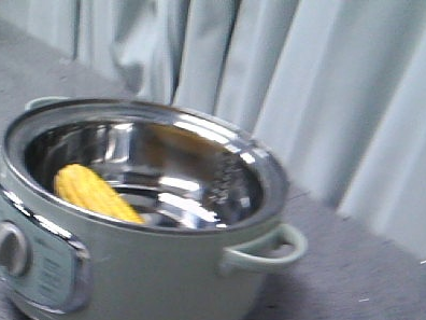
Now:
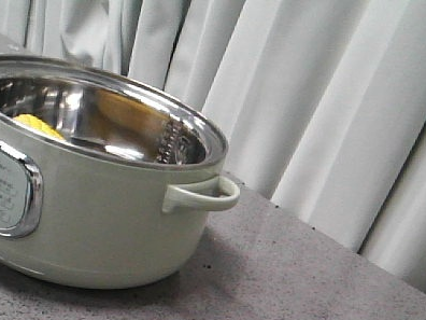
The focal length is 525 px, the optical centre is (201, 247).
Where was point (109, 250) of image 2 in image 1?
[163, 319]
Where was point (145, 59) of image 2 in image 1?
[198, 62]
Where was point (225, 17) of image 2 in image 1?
[280, 13]
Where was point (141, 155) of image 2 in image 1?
[197, 187]
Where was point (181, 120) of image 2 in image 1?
[238, 153]
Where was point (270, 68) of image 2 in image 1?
[332, 67]
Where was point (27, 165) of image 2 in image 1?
[71, 242]
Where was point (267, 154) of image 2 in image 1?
[333, 160]
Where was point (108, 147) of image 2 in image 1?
[159, 183]
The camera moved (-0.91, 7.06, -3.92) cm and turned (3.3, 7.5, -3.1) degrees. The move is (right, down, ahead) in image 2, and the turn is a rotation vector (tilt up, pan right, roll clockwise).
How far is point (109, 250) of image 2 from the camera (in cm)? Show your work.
Match in image 1: (163, 319)
Lens distortion: small
With the camera's turn undone = (163, 319) rotated by (-3.3, -7.5, 3.1) degrees = (87, 348)
Shift in y = 348 − 250 = 98 px
Pixels from centre = 348 − 247 = 101 px
Depth = (focal length × move down − pixels from centre × move ahead) / shift = (525 × 7.06 − 101 × (-3.92)) / 98 = (3706.5 − (-395.92)) / 98 = 4102.42 / 98 = 41.9 cm
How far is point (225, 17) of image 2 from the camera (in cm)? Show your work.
Match in image 1: (280, 13)
Lens distortion: small
With the camera's turn undone = (280, 13) rotated by (-3.3, -7.5, 3.1) degrees = (221, 54)
Shift in y = 54 − 17 = 37 px
Pixels from centre = 54 − 247 = -193 px
Depth = (focal length × move down − pixels from centre × move ahead) / shift = (525 × 7.06 − (-193) × (-3.92)) / 37 = (3706.5 − 756.56) / 37 = 2949.94 / 37 = 79.7 cm
